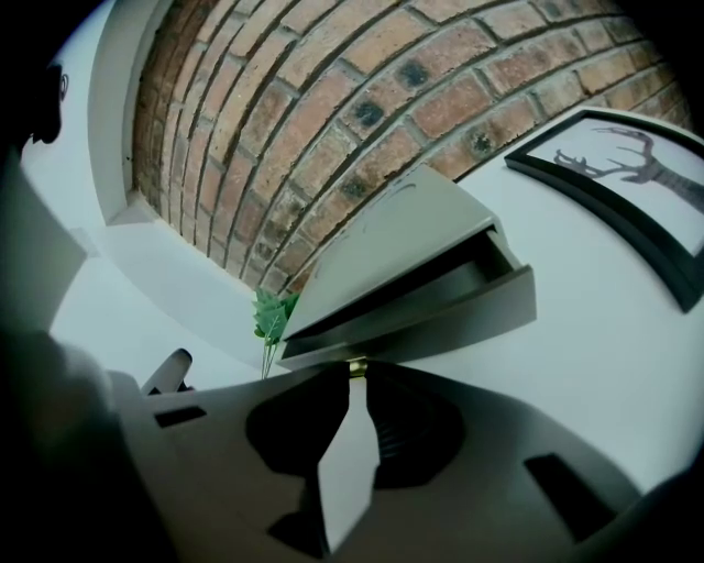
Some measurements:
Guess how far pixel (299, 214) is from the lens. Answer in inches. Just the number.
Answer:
10.6
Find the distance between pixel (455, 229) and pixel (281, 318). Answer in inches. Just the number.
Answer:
12.6
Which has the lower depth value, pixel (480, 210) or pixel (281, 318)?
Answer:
pixel (480, 210)
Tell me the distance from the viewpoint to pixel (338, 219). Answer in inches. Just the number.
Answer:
10.5
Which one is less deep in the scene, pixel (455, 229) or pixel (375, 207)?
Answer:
pixel (455, 229)
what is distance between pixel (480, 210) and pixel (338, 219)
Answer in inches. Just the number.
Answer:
9.0
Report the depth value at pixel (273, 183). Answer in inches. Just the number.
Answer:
9.2
